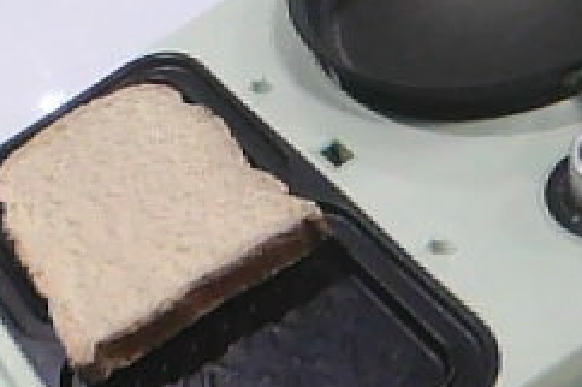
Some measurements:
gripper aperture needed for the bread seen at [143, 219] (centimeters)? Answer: That'd be about 9.7 centimeters.
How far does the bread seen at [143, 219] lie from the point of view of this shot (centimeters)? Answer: Approximately 45.5 centimeters.
